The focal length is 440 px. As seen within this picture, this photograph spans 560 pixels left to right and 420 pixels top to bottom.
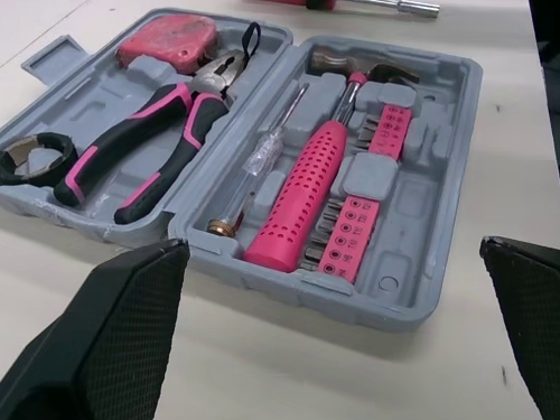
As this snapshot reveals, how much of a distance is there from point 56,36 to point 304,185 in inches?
11.33

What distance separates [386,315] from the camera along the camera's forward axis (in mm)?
161

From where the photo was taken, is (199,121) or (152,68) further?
(152,68)

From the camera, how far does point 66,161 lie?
0.771 feet

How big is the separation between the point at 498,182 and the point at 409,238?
7.4cm

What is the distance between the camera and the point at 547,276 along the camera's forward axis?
0.243ft

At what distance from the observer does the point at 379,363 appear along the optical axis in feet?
0.555

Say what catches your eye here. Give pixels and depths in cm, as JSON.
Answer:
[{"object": "tape roll", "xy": [29, 158], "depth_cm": 24.6}, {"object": "hammer", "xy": [304, 186], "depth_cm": 20.9}, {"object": "pink tape measure", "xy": [170, 38], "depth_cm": 30.7}]

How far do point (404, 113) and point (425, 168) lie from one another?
38 millimetres

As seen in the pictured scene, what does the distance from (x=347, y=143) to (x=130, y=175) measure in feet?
0.386

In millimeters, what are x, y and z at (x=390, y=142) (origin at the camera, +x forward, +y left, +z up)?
(230, -58, 36)

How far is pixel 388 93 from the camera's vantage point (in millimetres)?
258

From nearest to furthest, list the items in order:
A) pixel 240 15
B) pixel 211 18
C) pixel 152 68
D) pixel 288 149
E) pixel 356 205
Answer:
pixel 356 205 < pixel 288 149 < pixel 152 68 < pixel 211 18 < pixel 240 15

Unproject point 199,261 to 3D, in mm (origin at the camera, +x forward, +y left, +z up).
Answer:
(188, 34, -22)

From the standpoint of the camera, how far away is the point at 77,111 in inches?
10.76

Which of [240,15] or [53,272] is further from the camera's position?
[240,15]

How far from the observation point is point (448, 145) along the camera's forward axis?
23.3 centimetres

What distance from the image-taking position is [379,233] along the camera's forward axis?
0.656ft
